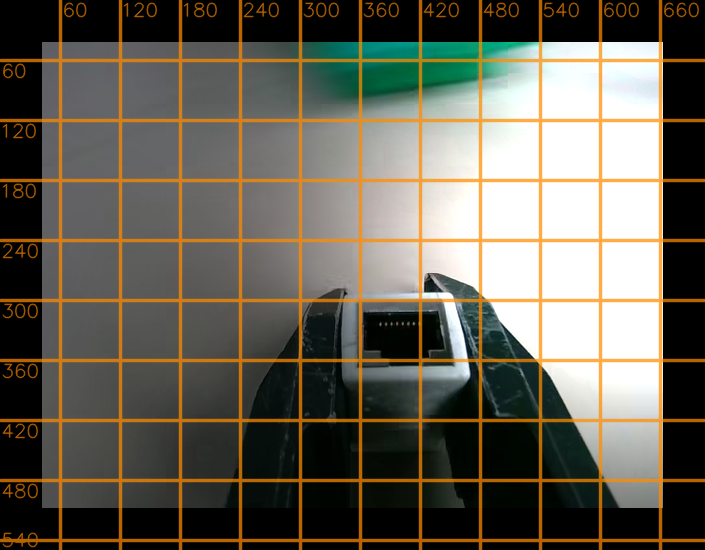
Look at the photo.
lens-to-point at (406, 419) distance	0.070 m
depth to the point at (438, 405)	0.066 m
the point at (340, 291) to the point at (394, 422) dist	0.029 m
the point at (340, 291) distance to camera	0.085 m
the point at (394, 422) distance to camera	0.070 m
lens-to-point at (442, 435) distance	0.073 m
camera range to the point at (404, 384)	0.062 m
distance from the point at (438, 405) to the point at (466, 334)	0.013 m
